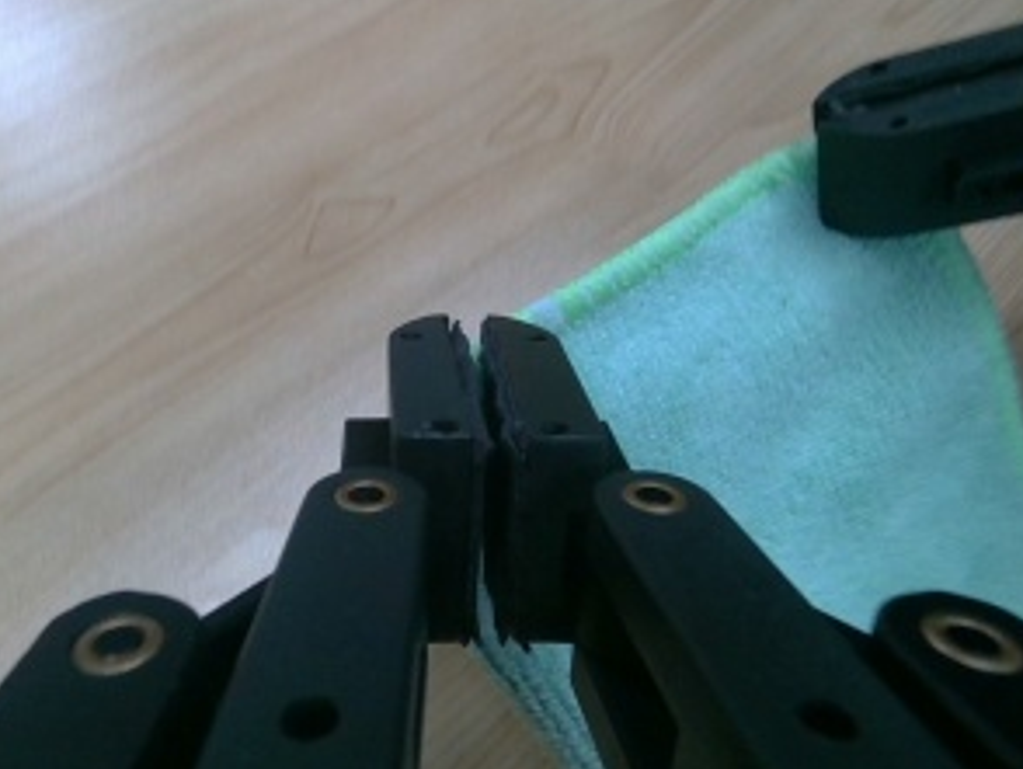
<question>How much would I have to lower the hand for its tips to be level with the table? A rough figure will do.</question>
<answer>The drop is 0.06 m.</answer>
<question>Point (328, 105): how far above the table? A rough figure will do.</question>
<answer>It's 0.00 m up.</answer>
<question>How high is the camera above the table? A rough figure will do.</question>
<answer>The camera is at 0.16 m.</answer>
